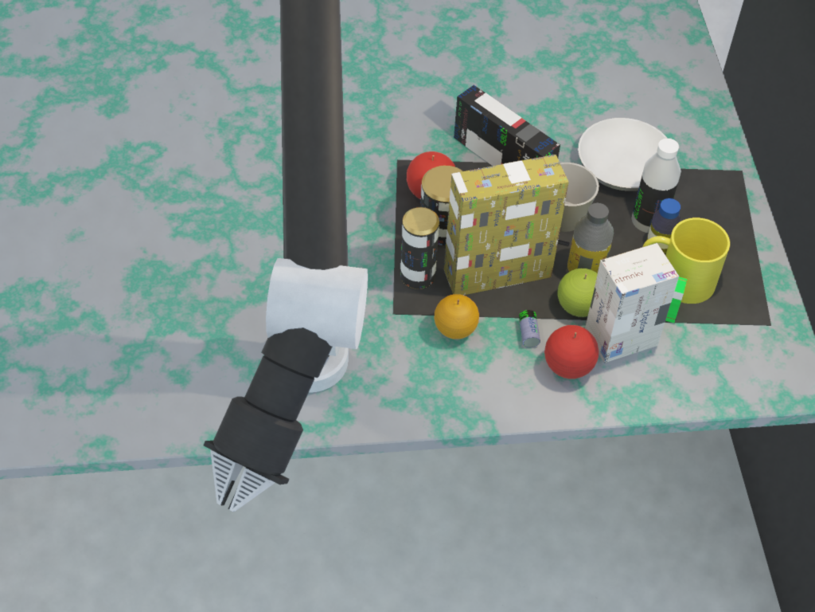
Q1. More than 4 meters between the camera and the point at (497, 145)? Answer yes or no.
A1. No

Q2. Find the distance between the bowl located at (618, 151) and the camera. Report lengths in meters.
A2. 2.22 meters

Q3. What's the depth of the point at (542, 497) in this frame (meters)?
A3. 2.75 meters

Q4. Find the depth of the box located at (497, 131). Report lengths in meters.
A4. 2.13 meters

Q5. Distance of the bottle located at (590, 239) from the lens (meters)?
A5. 1.96 meters

